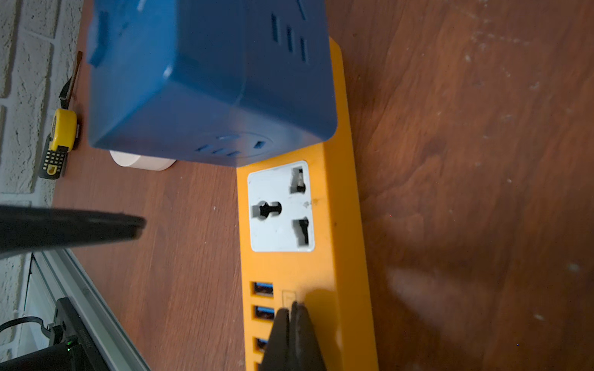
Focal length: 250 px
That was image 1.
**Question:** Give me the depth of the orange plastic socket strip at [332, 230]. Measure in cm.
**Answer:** 9.2 cm

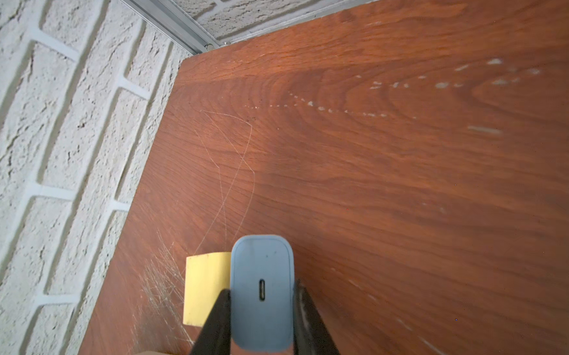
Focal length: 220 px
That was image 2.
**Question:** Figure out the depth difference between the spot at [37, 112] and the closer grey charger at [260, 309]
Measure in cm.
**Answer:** 16.1 cm

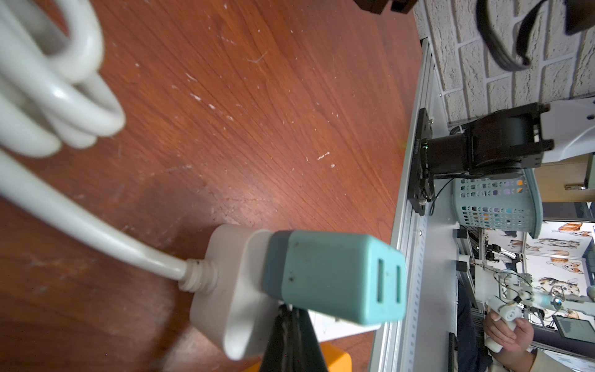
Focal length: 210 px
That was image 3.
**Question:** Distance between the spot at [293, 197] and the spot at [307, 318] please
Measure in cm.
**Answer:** 7.9 cm

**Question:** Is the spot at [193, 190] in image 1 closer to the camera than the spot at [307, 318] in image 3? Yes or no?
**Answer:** No

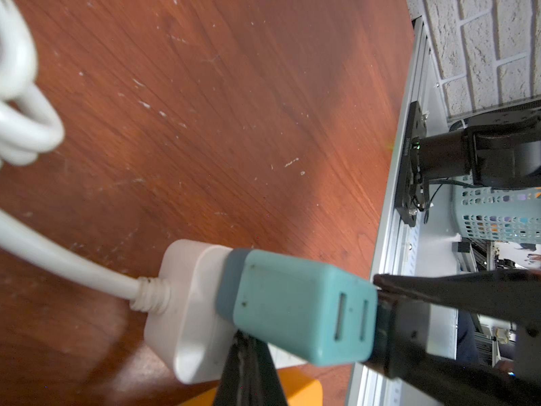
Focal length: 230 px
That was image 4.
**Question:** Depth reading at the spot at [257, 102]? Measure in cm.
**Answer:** 14.6 cm

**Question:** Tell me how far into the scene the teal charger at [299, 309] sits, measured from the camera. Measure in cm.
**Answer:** 6.6 cm

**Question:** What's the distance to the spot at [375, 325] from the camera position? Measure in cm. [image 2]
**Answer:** 10.8 cm

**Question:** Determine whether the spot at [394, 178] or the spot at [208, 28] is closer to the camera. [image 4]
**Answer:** The spot at [208, 28]

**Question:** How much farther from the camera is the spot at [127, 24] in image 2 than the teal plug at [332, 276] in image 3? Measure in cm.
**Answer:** 23.5 cm

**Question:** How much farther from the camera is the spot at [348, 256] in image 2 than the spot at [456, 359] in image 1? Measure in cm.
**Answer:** 2.8 cm

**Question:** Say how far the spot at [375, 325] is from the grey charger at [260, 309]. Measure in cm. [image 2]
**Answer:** 5.9 cm

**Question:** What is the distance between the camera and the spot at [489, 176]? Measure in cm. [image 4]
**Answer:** 32.8 cm

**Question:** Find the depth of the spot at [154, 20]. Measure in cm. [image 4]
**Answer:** 10.1 cm

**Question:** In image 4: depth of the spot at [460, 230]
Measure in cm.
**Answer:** 65.9 cm

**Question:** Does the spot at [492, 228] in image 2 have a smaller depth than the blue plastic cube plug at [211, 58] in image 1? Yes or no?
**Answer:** No

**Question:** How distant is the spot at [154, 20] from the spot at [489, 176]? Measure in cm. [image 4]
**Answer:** 41.1 cm

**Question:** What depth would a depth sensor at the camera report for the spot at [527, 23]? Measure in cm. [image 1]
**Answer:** 8.6 cm

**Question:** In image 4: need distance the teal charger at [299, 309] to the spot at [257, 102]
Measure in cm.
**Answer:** 12.1 cm

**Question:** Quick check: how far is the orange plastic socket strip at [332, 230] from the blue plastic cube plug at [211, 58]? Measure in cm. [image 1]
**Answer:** 6.4 cm

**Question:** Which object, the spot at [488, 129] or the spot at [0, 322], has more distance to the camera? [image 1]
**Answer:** The spot at [0, 322]

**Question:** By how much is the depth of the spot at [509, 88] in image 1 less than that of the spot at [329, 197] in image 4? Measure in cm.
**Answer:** 12.2 cm

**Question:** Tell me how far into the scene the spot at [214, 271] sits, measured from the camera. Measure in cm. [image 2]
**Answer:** 14.0 cm

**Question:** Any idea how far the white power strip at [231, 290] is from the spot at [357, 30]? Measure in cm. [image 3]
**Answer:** 25.6 cm

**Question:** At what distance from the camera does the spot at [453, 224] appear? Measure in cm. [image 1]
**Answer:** 9.6 cm

